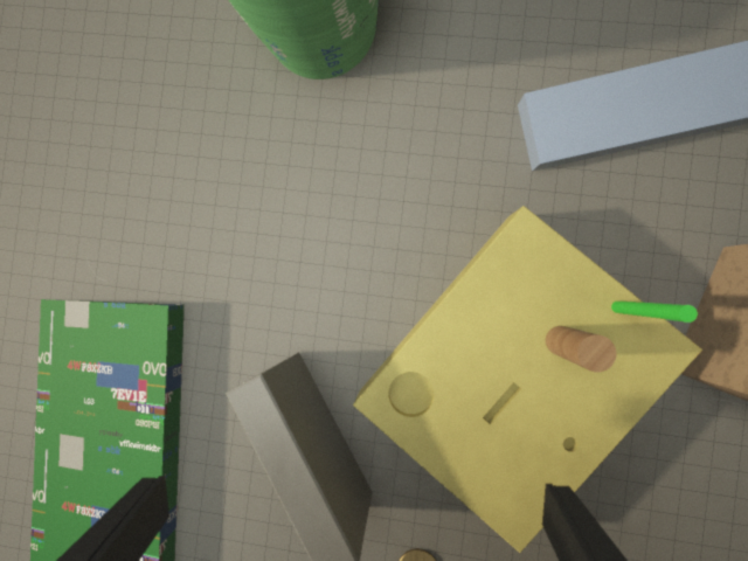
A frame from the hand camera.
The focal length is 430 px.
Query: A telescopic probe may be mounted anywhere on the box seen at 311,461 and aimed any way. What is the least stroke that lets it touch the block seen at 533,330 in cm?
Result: 2
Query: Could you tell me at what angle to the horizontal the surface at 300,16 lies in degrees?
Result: 87
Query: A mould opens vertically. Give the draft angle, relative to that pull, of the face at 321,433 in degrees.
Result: 0
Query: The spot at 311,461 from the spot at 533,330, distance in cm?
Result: 10
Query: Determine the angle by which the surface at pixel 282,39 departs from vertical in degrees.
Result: 5
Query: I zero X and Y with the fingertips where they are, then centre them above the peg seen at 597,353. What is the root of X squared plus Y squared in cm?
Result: 8
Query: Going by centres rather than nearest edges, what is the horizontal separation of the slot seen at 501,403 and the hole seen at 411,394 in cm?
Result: 4
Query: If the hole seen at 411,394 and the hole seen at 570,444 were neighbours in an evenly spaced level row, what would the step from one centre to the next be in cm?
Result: 7
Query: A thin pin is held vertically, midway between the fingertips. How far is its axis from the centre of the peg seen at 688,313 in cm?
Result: 11
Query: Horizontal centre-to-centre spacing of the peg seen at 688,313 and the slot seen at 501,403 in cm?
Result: 6
